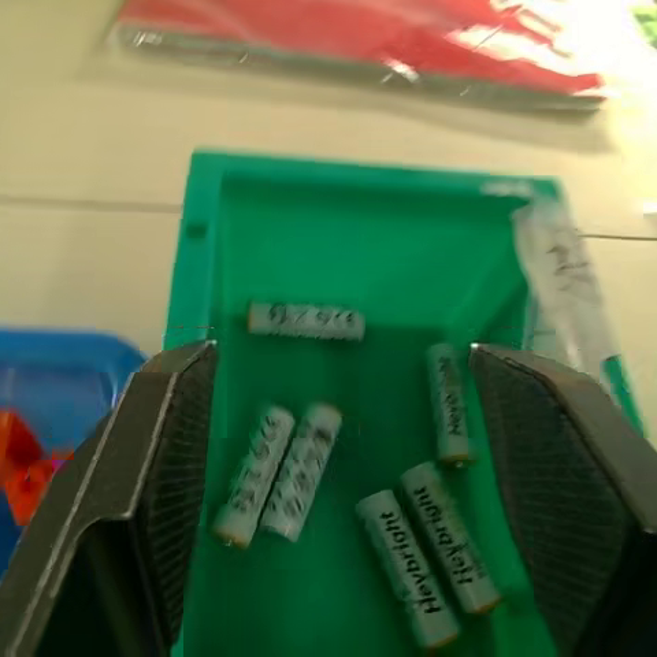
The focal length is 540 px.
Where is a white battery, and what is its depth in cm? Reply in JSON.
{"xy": [433, 623], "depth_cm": 17.2}
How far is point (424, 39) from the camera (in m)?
0.334
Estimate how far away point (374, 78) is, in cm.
31.6
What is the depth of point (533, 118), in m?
0.328
